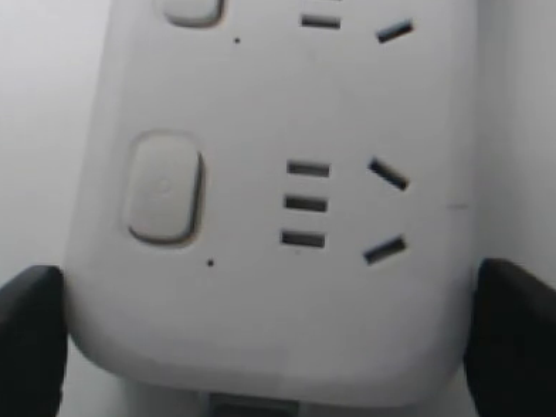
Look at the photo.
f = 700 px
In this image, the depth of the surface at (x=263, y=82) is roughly 0.110 m.
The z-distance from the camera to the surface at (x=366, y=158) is 0.108 m.
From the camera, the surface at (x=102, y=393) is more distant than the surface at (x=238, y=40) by 0.026 m.
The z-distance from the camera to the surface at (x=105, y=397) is 0.138 m.
